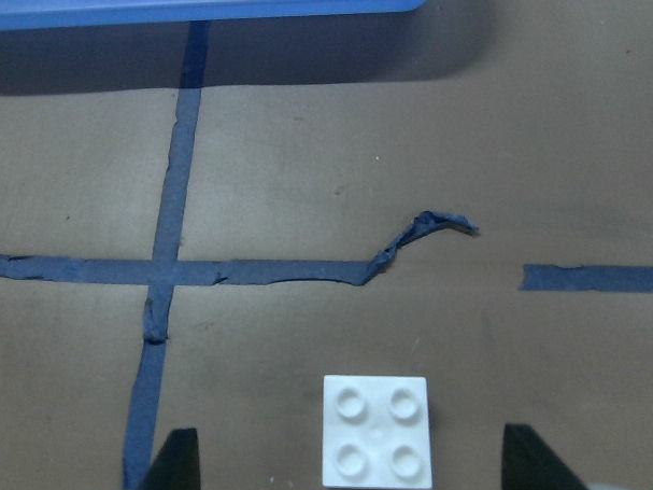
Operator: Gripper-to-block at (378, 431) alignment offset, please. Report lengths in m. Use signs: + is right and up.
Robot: +0.008, +0.008
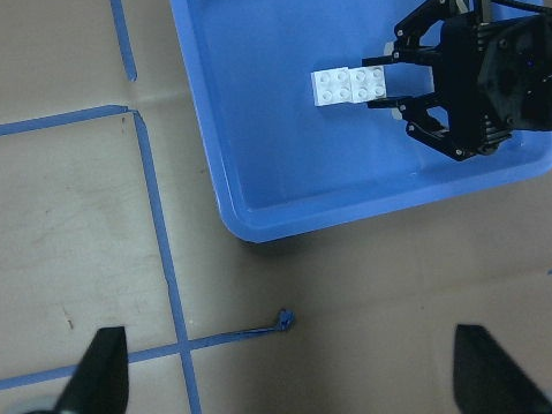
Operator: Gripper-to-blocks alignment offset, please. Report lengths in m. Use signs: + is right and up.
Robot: +0.077, +0.071
